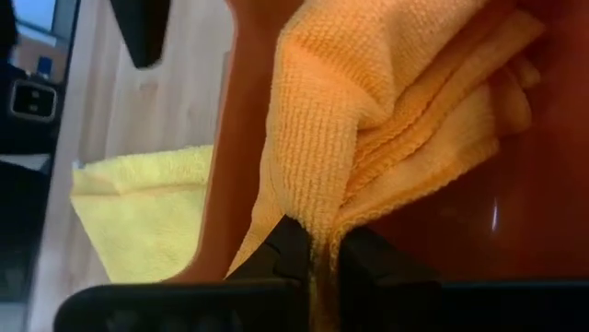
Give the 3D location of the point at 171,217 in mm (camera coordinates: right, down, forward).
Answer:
(-96, 41, 237)

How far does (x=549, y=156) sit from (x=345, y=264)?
9.7 cm

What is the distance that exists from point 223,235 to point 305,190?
0.075m

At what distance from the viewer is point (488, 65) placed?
0.329ft

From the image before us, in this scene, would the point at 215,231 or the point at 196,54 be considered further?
the point at 196,54

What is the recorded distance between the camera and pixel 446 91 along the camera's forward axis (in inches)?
3.76

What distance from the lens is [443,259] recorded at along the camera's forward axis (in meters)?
0.132

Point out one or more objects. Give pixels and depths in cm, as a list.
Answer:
- orange towel (386, 101): 8.7 cm

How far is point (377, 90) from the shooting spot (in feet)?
0.280

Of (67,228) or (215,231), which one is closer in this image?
(215,231)

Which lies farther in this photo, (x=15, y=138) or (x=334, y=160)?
(x=15, y=138)

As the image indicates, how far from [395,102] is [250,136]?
0.074 m

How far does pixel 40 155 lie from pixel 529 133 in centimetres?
54.1

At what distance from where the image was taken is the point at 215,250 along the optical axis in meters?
0.140

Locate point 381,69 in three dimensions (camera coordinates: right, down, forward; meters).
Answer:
(0.025, -0.027, 0.083)

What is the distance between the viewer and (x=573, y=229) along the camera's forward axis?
4.11 inches

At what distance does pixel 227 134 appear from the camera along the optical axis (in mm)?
139

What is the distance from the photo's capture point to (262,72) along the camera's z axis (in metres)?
0.146
